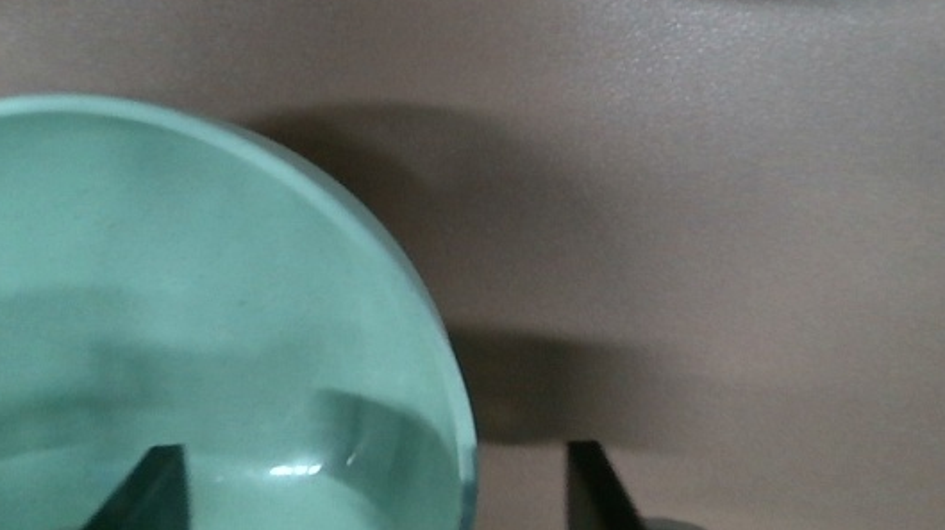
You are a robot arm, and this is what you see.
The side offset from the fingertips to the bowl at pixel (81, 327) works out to 76 millimetres left.
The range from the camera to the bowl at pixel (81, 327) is 174 millimetres.
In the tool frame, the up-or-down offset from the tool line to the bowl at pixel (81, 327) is 27 millimetres up.
